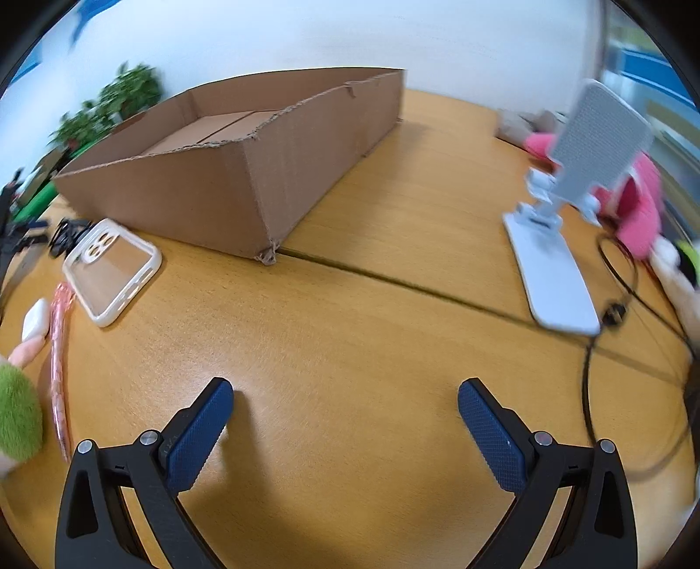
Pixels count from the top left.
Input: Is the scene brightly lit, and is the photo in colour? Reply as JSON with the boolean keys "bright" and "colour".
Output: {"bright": true, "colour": true}
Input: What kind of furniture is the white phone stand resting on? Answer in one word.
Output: Table
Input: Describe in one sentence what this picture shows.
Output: A gripper with two blue-padded fingers is over a wooden table that holds an open cardboard box, a phone case, a white stand, a cable and some plush toys.
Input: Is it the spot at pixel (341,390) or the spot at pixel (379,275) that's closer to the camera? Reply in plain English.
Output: Looking at the spot at pixel (341,390) and the spot at pixel (379,275), the camera sits closer to the spot at pixel (341,390).
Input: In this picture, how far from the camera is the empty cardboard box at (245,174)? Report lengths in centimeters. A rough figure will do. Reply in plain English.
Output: In this image, the depth of the empty cardboard box at (245,174) is roughly 11 cm.
